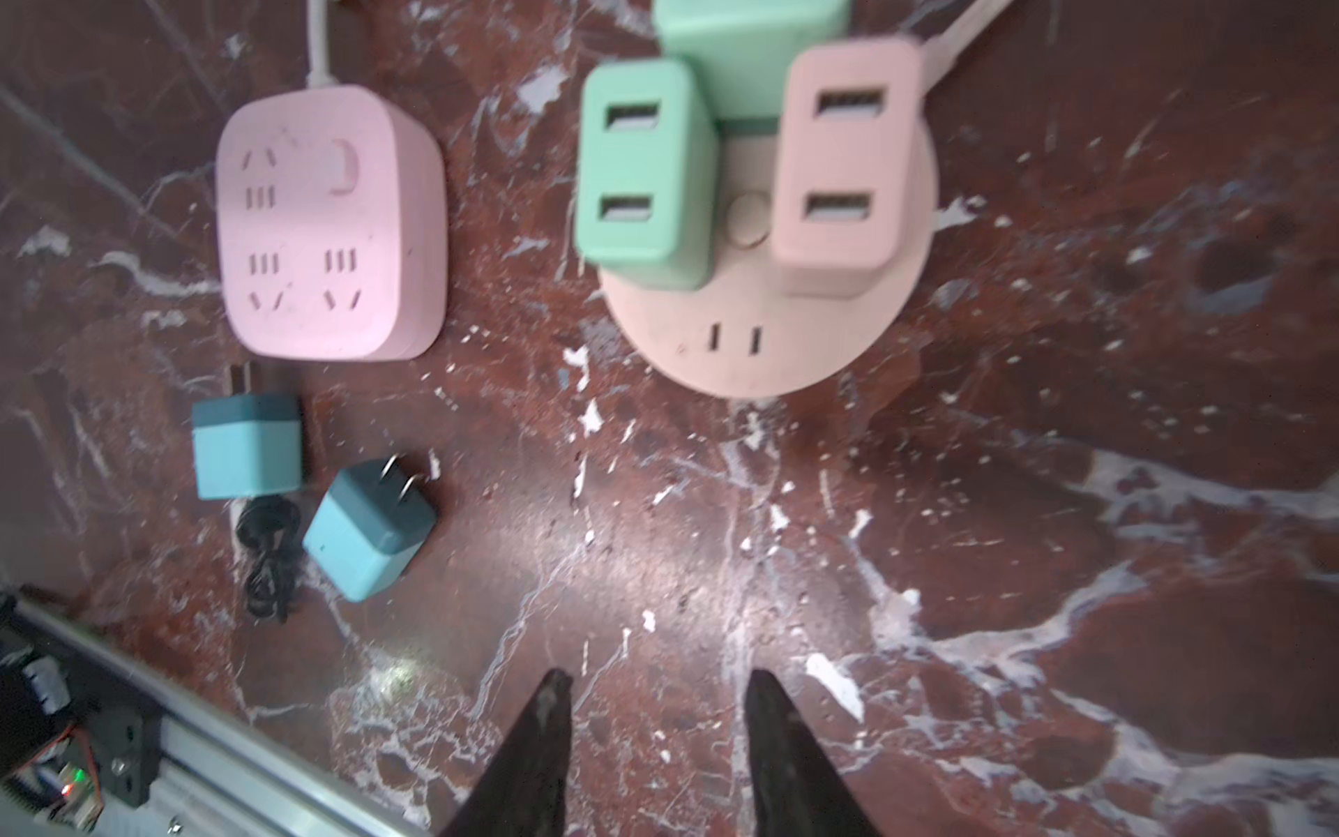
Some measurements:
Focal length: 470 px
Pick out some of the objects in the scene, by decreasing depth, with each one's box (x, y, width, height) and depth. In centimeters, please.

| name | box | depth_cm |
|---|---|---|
| black coiled cable | [235, 495, 68, 128] | 22.8 |
| blue charger | [192, 362, 110, 137] | 21.7 |
| blue charger | [303, 456, 134, 145] | 20.0 |
| pink square power strip | [216, 85, 231, 276] | 18.6 |
| round pink power strip | [600, 121, 338, 277] | 14.7 |
| green USB charger | [653, 0, 198, 135] | 10.4 |
| green USB charger | [575, 59, 144, 232] | 10.3 |

